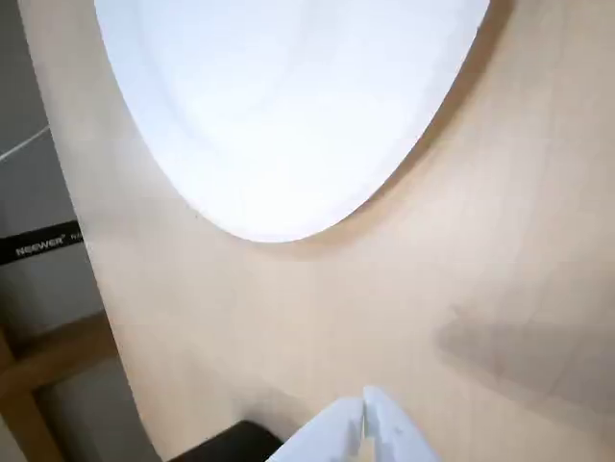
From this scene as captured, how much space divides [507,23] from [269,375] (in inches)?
6.91

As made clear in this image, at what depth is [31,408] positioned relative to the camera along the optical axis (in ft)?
1.865

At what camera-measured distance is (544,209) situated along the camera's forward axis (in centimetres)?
8.1

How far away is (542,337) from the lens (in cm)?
9.0

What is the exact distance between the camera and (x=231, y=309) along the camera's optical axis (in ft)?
0.618

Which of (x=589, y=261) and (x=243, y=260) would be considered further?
(x=243, y=260)

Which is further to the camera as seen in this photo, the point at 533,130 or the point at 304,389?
the point at 304,389

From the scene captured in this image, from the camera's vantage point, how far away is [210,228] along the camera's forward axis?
174 millimetres

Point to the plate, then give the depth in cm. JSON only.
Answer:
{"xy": [289, 106], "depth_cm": 11.4}

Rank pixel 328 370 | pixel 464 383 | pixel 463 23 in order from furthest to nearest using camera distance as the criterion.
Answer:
pixel 328 370 > pixel 464 383 > pixel 463 23

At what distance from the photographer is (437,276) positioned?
104 mm

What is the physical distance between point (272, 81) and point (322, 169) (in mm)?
37

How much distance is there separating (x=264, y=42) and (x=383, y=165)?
2.39 inches

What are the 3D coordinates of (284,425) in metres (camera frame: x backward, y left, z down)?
(-0.194, -0.003, 0.101)

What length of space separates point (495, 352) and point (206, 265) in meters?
0.141

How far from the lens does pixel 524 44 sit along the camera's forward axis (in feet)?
0.238

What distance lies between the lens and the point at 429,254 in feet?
0.338

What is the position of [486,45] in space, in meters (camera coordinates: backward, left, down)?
(-0.077, -0.048, -0.048)
